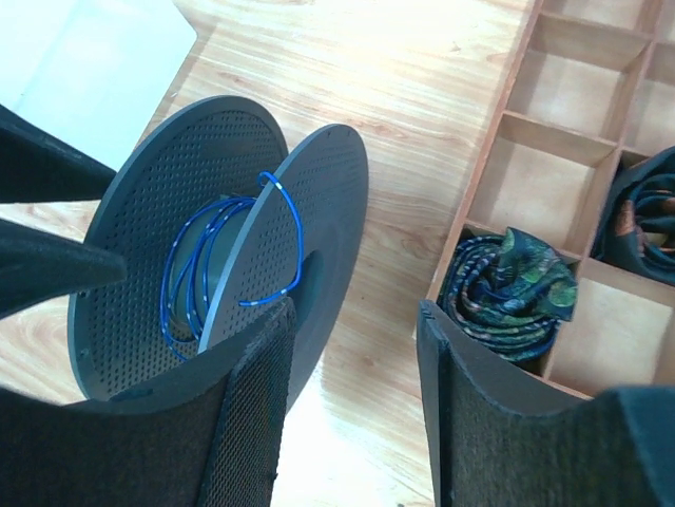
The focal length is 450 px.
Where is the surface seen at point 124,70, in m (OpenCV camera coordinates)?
(-0.204, -0.177, 0.452)

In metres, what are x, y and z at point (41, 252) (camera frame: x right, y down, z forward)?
(-0.101, 0.000, 0.163)

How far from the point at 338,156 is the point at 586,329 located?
0.226m

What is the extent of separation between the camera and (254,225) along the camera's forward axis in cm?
18.3

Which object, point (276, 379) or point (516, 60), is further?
point (516, 60)

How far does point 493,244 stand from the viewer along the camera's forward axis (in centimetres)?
30.4

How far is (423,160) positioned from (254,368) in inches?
11.99

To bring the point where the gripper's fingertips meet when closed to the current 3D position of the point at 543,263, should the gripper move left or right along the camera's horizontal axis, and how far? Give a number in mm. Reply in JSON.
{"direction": "right", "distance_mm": 120}

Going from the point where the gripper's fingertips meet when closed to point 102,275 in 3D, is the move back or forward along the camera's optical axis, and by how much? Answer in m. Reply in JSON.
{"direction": "forward", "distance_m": 0.037}

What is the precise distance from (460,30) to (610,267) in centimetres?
24.0

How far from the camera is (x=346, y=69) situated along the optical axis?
0.403 metres

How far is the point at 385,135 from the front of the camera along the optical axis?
0.384 metres

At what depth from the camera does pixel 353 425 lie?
0.349 m

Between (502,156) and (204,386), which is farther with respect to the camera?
(502,156)

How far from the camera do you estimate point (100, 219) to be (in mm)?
194

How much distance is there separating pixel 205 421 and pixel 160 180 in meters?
0.172

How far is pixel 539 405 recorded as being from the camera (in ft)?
0.211

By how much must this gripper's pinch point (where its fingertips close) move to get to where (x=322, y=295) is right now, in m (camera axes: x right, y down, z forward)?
(-0.016, 0.007, 0.137)

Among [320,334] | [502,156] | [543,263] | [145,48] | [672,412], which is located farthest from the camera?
[145,48]

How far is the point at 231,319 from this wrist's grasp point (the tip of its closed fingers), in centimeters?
6.0

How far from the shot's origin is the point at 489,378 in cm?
8.1

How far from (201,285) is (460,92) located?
0.880 ft

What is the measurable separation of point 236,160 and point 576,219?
251mm

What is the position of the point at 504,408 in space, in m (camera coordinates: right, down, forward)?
(0.022, 0.021, 0.059)

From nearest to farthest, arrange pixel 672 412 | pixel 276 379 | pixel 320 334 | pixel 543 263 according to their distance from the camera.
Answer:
1. pixel 672 412
2. pixel 276 379
3. pixel 543 263
4. pixel 320 334

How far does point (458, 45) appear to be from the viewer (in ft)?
1.257
